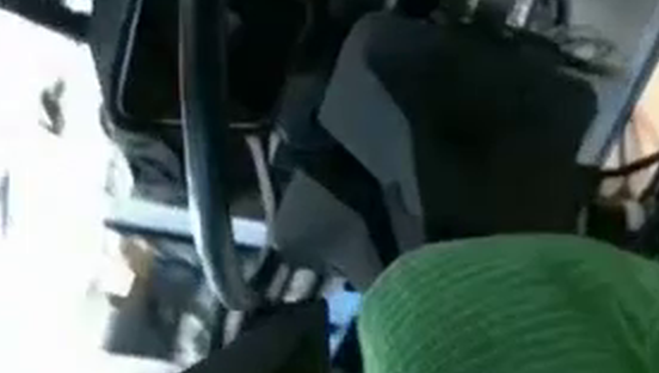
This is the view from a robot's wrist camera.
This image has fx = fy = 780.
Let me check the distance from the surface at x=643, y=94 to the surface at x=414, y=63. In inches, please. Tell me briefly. Just about 23.7in.
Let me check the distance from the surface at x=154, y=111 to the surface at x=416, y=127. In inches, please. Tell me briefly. Just about 2.8in.
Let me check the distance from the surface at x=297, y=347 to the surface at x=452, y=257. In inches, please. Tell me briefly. Just about 1.2in.
